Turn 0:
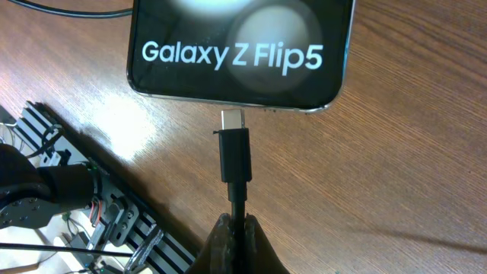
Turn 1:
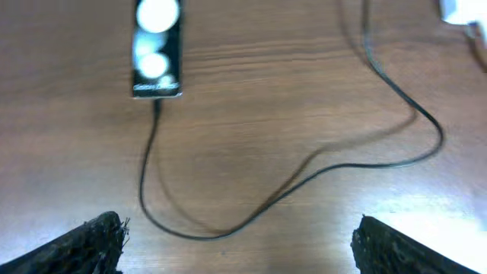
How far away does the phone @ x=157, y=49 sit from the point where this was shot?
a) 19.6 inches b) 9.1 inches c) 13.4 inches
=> c
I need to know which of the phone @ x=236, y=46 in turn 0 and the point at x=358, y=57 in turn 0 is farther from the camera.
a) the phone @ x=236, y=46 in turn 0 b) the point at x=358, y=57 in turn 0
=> b
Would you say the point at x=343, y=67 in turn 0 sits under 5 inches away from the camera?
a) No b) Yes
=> b
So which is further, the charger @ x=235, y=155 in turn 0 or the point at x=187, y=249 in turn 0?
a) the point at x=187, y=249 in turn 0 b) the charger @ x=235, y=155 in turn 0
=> a
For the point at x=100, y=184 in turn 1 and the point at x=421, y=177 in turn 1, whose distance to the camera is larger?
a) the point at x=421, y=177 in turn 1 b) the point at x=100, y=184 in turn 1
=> b
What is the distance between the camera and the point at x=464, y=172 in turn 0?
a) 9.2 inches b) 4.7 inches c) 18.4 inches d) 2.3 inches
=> a
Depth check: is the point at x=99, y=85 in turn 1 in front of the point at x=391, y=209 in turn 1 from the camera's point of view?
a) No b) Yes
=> a
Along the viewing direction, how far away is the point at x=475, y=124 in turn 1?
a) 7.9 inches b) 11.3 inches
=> b
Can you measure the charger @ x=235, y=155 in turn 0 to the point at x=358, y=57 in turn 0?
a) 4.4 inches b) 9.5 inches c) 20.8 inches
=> b
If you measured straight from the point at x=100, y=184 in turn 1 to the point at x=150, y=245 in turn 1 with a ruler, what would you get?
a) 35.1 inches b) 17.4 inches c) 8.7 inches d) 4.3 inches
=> d
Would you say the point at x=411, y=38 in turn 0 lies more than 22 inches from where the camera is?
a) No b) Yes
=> a
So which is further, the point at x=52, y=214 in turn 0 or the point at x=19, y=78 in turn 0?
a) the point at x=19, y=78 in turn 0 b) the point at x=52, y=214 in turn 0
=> a
